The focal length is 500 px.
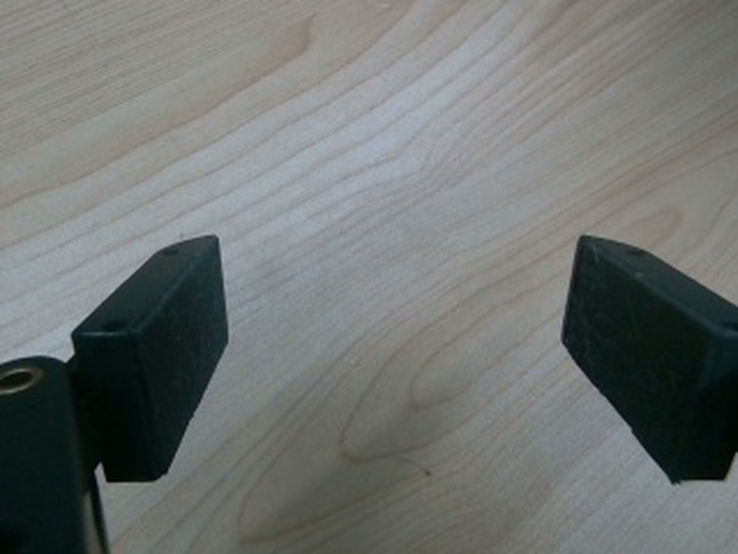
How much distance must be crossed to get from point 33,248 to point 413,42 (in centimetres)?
13.9

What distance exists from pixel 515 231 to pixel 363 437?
0.243 ft

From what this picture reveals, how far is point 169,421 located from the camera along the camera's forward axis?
8.0 centimetres

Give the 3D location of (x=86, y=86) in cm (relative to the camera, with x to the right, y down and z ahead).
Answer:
(-9.2, -6.2, 16.1)

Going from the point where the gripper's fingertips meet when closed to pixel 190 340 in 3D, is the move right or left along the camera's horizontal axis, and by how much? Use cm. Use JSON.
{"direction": "left", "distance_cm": 4.0}

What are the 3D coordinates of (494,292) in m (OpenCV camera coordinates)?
(0.035, 0.004, 0.141)

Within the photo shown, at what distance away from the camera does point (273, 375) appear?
12.8 cm

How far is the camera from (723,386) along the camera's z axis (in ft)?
0.234

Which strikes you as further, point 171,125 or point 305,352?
point 171,125

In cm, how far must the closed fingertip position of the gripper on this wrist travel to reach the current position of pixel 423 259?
3.4

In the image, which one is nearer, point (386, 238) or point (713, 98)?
point (386, 238)

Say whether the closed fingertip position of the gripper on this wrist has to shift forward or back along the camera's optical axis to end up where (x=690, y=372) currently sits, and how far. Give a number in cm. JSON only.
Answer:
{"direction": "back", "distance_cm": 3.8}

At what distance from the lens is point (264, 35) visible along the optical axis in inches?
6.87

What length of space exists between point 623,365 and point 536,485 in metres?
0.048

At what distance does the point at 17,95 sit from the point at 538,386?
0.181m

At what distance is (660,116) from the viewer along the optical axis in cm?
17.2

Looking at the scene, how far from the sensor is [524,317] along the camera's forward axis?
13.9 centimetres

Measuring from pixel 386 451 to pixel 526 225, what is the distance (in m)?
0.078

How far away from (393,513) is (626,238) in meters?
0.104

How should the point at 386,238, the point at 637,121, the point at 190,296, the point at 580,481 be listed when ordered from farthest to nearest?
the point at 637,121, the point at 386,238, the point at 580,481, the point at 190,296

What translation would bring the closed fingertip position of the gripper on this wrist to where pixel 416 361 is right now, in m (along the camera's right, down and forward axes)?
(0.004, 0.020, 0.020)

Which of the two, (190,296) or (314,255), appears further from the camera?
(314,255)

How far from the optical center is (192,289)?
0.091m

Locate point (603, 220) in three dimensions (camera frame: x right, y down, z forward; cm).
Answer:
(7.1, -1.7, 15.3)

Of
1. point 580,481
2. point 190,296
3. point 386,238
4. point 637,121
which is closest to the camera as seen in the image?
point 190,296

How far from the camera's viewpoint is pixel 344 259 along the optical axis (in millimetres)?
142

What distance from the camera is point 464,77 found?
17.3 cm
